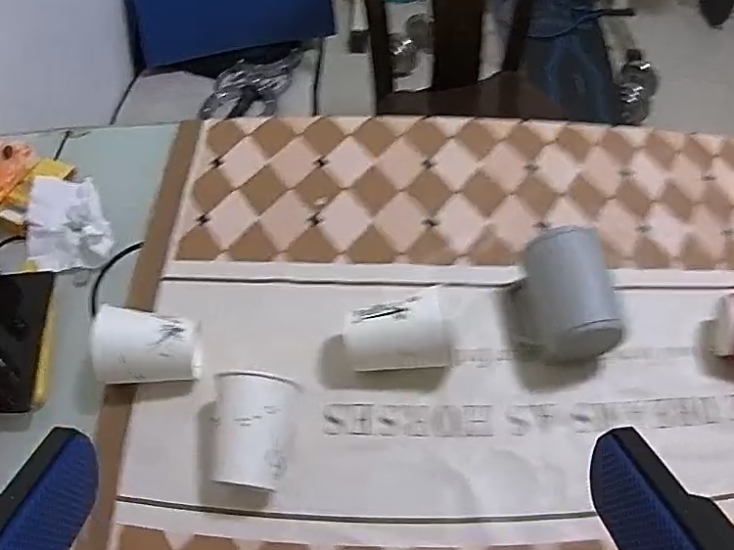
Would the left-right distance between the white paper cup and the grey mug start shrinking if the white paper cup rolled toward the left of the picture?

No.

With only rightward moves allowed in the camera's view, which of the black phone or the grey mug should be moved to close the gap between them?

The black phone.

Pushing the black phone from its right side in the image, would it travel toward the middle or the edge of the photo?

The edge.

